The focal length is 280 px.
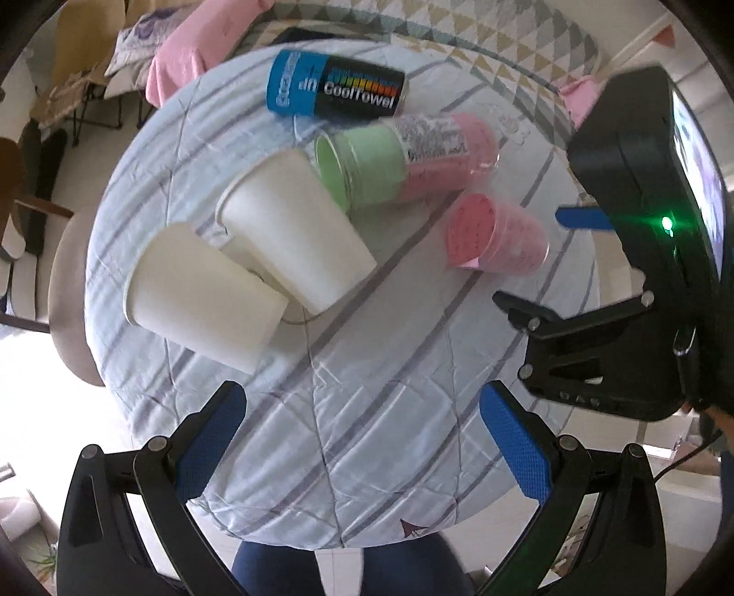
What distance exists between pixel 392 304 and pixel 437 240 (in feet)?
0.221

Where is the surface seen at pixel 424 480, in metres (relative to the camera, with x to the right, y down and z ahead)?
(0.053, 0.150, 0.199)

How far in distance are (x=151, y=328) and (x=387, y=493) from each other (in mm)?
212

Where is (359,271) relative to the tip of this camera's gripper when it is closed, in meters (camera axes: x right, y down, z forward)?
(-0.001, -0.052, 0.028)

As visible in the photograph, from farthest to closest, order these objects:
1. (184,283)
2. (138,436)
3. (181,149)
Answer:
(181,149)
(138,436)
(184,283)

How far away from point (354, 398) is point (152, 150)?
0.957ft

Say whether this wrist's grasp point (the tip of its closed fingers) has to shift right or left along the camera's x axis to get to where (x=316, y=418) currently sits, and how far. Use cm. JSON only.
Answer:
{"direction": "left", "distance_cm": 3.2}

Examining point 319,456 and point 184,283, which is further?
point 319,456

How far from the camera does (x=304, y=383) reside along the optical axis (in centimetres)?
19.3

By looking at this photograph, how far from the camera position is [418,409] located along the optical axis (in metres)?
0.206

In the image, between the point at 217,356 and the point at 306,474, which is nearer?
the point at 217,356

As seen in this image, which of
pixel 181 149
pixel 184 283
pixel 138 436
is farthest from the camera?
pixel 181 149

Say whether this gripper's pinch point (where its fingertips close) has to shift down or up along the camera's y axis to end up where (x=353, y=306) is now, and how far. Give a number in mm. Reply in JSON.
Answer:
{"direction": "up", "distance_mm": 31}

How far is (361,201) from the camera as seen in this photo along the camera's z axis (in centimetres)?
17.9

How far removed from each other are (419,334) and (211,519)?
0.244 meters

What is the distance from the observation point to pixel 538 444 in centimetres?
6.3

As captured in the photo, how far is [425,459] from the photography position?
201 millimetres

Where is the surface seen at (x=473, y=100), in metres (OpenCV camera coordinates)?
(0.137, -0.246, 0.259)

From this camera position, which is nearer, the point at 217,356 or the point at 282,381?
the point at 217,356

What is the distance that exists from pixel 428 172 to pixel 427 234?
0.192ft

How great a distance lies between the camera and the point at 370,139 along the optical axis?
0.161 metres

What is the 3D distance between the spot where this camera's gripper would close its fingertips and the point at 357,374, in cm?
7.3

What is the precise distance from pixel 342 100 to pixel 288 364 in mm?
210

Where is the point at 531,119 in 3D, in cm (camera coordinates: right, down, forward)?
(64.7, -68.9, 75.6)

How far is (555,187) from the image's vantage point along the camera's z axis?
26.5 cm

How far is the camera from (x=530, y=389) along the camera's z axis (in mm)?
107

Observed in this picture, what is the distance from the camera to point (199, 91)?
200 millimetres
